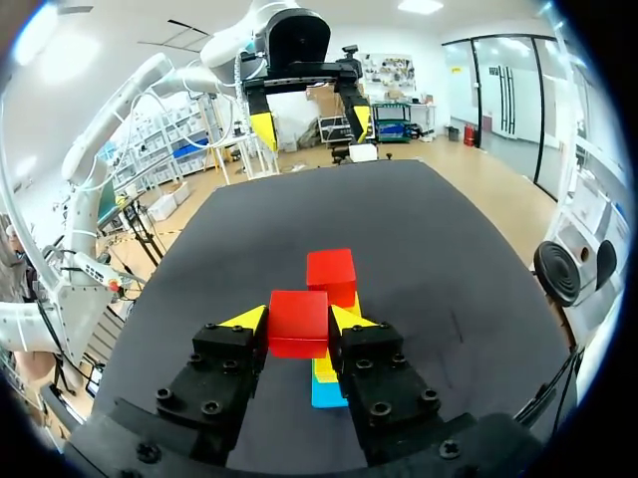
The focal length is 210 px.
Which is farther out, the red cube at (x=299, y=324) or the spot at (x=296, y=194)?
My answer is the spot at (x=296, y=194).

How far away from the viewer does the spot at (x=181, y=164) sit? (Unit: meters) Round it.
I'd say 3.92 meters.

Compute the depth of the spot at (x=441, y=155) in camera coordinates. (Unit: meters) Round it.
That's 2.62 meters.

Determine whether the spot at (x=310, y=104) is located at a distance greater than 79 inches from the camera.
Yes

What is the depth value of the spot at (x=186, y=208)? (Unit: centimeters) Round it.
Its depth is about 257 centimeters.

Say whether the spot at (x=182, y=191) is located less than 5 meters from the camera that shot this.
Yes

